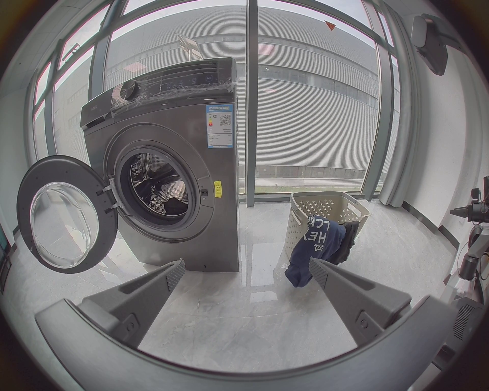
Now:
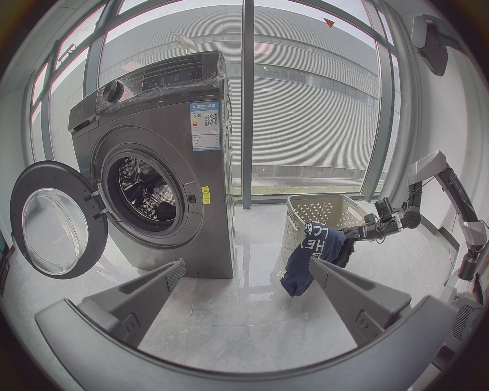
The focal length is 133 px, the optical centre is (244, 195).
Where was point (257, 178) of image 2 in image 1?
[258, 179]
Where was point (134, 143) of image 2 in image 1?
[150, 140]
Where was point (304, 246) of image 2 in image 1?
[307, 238]
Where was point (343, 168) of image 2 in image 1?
[343, 168]
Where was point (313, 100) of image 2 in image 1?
[314, 102]
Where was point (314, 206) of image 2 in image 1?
[316, 203]
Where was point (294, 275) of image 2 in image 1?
[298, 266]
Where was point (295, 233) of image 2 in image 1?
[298, 227]
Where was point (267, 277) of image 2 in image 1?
[270, 270]
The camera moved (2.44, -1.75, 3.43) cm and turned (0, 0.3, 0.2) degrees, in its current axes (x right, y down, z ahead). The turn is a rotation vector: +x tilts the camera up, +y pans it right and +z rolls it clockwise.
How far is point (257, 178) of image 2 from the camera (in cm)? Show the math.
Same point in image 1: (258, 179)
Lens distortion: small
Without the rotation = (258, 179) rotated by (0, -0.3, -0.2) degrees = (257, 179)
Shift in y = 179 − 178 = 1 px, too small to triangulate
Depth ≈ 121.9 cm
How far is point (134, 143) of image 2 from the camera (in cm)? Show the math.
Same point in image 1: (150, 140)
Lens distortion: too large to triangulate
Depth ≈ 28.3 cm
